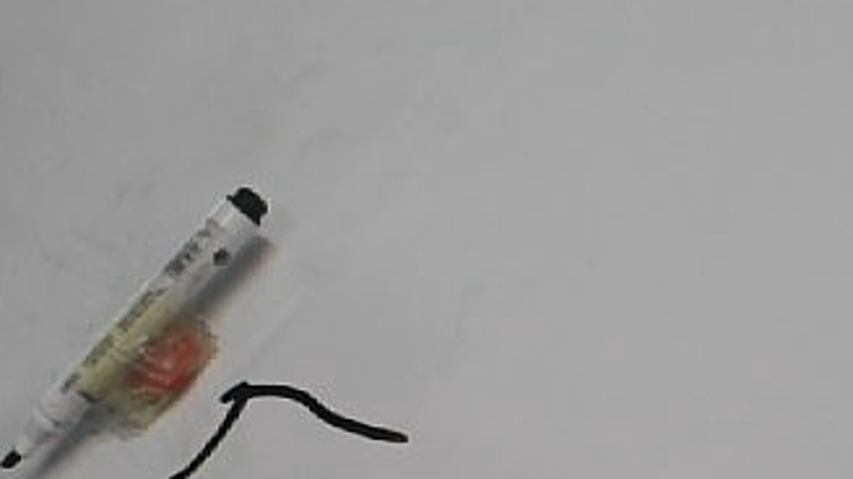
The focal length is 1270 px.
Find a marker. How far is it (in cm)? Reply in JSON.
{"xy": [227, 232], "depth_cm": 47.2}
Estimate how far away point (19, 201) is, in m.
0.552
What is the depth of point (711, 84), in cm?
44.1
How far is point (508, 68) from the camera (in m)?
0.478
